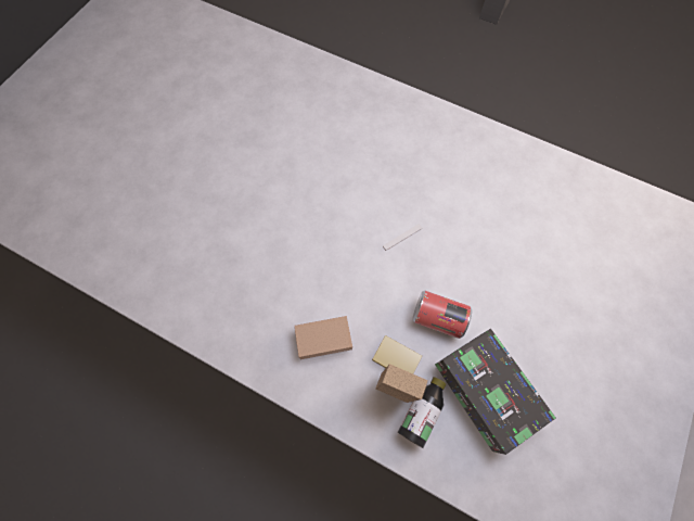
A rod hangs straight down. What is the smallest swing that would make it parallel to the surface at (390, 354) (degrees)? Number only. 90
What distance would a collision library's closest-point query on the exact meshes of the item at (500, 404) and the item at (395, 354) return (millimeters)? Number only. 32
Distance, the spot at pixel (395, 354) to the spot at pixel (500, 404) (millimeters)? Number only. 225
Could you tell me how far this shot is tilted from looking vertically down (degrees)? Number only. 21
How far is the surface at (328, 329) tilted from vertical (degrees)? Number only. 90
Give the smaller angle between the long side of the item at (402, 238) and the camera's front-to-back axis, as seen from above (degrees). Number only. 56
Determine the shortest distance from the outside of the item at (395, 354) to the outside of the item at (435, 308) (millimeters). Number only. 54
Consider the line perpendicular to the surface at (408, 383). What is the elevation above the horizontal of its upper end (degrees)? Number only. 90
